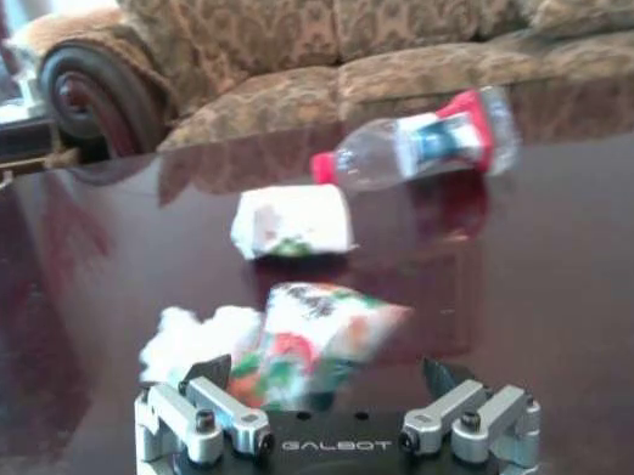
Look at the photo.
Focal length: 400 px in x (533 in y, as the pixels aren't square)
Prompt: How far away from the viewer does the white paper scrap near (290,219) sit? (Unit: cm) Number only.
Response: 36.0

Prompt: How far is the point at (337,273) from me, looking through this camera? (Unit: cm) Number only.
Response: 34.9

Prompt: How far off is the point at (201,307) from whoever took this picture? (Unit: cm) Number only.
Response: 34.4

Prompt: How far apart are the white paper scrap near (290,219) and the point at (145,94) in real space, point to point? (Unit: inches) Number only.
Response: 39.6

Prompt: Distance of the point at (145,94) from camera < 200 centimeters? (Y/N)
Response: Y

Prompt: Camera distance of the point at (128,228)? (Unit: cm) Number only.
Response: 50.3

